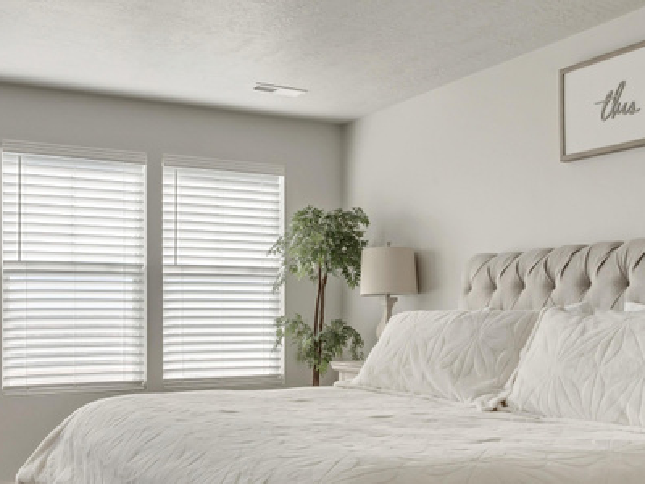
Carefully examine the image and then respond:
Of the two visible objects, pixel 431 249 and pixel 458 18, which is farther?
pixel 431 249

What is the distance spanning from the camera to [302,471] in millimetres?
1573

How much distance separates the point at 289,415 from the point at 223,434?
1.58 ft

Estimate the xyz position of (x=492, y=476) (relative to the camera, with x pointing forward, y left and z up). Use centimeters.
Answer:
(165, -35, -49)

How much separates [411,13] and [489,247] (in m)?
1.33

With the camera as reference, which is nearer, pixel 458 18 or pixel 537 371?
pixel 537 371

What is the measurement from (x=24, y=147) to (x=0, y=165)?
169 millimetres

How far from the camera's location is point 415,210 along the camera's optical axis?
4.82m

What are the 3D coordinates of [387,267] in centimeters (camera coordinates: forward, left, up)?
(456, -36, -16)

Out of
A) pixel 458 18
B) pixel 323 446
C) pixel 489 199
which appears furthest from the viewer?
pixel 489 199

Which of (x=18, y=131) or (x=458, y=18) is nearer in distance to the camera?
(x=458, y=18)

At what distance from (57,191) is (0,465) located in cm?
160

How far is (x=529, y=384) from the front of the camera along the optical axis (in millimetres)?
2704

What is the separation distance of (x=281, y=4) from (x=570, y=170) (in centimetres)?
153

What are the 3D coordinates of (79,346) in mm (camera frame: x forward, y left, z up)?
(4557, 1441, -621)

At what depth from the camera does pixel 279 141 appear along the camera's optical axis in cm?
533

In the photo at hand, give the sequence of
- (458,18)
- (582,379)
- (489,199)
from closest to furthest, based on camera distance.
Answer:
(582,379) → (458,18) → (489,199)

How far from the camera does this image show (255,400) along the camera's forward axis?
289 centimetres

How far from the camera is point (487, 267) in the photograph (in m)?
4.06

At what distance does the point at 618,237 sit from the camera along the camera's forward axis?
3585 mm

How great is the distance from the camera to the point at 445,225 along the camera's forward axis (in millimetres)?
4567

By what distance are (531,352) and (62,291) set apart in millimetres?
2831

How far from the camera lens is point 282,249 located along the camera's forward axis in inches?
204
